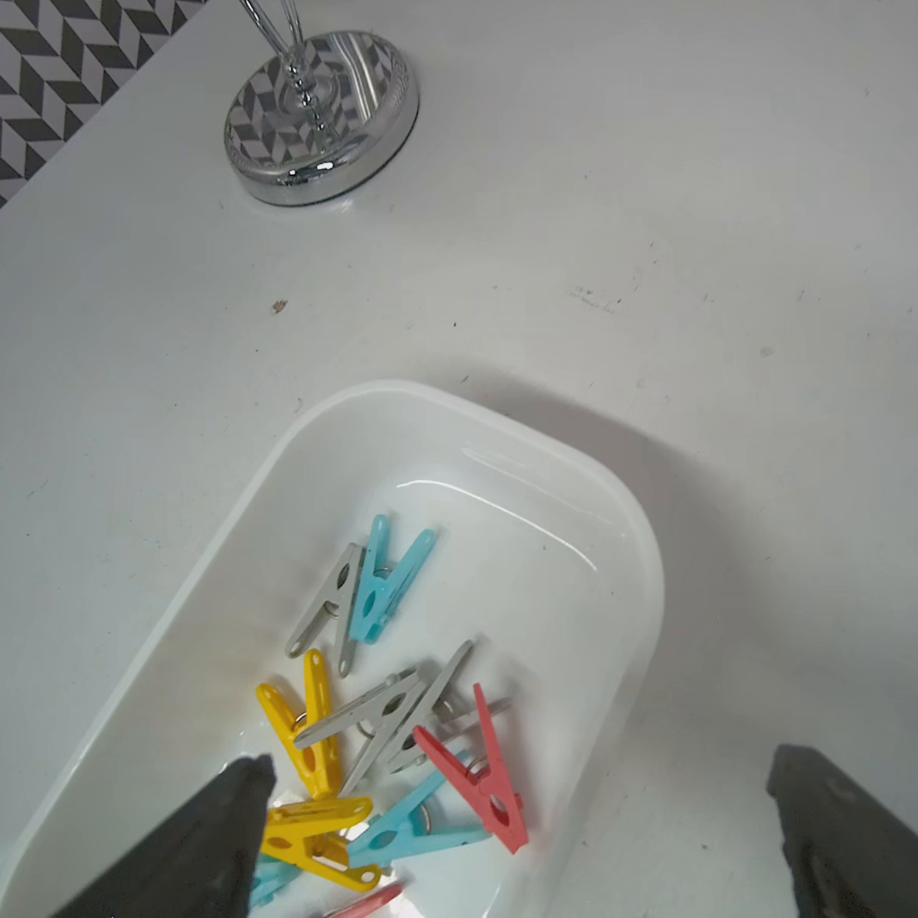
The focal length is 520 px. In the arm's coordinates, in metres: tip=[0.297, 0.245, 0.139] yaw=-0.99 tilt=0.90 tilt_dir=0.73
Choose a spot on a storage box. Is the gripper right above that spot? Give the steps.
Storage box: pixel (551, 555)
Spot straight below the gripper: (546, 745)
Error right in the picture ≈ 0.006 m
Error up in the picture ≈ 0.071 m
Picture right, in the arm's axes = (cos(yaw), sin(yaw)) = (cos(-0.99), sin(-0.99)) = (0.549, -0.836)
Picture up, in the arm's axes = (-sin(yaw), cos(yaw)) = (0.836, 0.549)
Move = error right * picture right + error up * picture up = 0.006 * (0.549, -0.836) + 0.071 * (0.836, 0.549) = (0.063, 0.034) m
New position = tip + move = (0.297, 0.245) + (0.063, 0.034) = (0.360, 0.279) m
Distance to move = sqrt(0.063^2 + 0.034^2) = 0.072 m
Lined up (within 0.02 m)? 0.072 >= 0.02, so no
